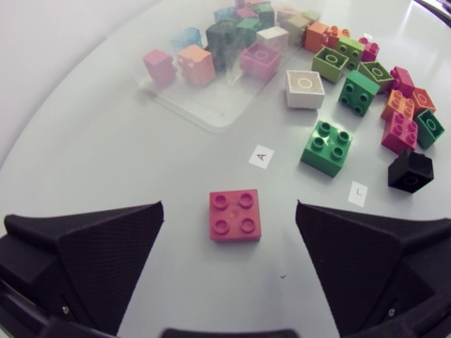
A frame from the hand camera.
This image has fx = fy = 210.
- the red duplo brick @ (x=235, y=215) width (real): 32 mm
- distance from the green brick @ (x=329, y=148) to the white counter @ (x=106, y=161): 197 mm
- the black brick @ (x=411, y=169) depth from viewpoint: 114 mm
